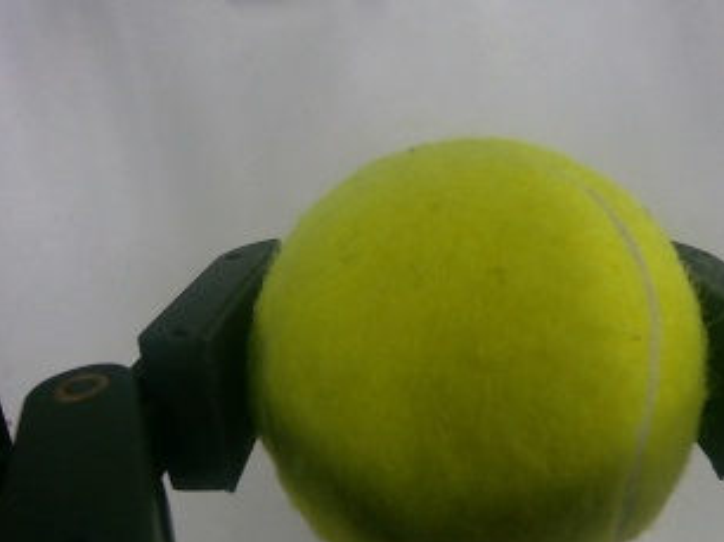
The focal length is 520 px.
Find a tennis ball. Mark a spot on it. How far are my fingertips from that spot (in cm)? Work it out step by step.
Where the fingertips would meet: pixel (463, 313), depth ≈ 11.2 cm
Tennis ball: pixel (476, 346), depth ≈ 6.2 cm
Ahead = object depth - fingertip depth = 6.2 - 11.2 = -5.0 cm
Right of the fingertips ≈ -0.2 cm
Down from the fingertips ≈ 0.1 cm
Distance = √(ahead² + right² + down²) = √((-5.0)² + (-0.2)² + 0.1²) = 5.0 cm
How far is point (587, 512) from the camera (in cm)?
6.2
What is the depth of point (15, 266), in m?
0.205
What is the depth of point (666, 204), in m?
0.185
